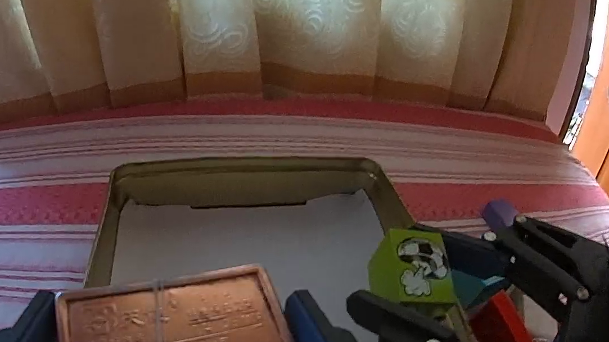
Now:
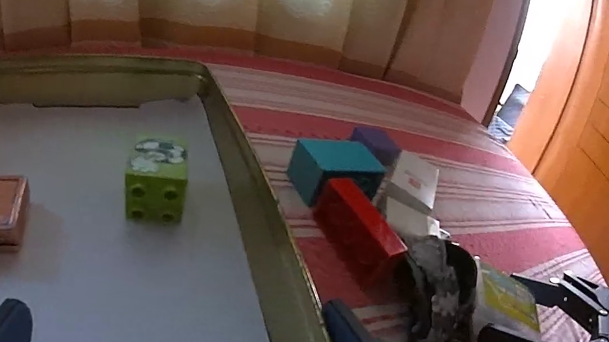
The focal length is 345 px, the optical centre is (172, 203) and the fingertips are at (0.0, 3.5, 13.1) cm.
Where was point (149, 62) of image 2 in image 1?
[316, 157]
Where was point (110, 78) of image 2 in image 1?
[275, 177]
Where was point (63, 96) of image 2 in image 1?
[224, 196]
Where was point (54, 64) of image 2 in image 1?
[215, 163]
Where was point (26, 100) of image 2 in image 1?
[181, 201]
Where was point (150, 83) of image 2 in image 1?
[317, 180]
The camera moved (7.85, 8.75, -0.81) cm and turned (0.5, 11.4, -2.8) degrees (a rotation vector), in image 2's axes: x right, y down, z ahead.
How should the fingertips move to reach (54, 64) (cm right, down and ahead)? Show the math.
In image 1: (215, 163)
Lens distortion: too large to triangulate
Depth ≈ 24.8 cm
Right of the camera ≈ -9.4 cm
Down from the camera ≈ -11.2 cm
Offset = (right, down, depth) - fingertips = (-9.4, -11.2, 24.8) - (0.0, 3.5, 13.1) = (-9.4, -14.7, 11.7) cm
If I closed now, would that point be between the fingertips? no
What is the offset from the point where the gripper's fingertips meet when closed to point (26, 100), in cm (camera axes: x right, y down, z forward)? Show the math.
In image 1: (181, 201)
Lens distortion: too large to triangulate
Depth ≈ 26.2 cm
Right of the camera ≈ -12.3 cm
Down from the camera ≈ -8.7 cm
Offset = (right, down, depth) - fingertips = (-12.3, -8.7, 26.2) - (0.0, 3.5, 13.1) = (-12.3, -12.2, 13.1) cm
If I closed now, would that point be between the fingertips? no
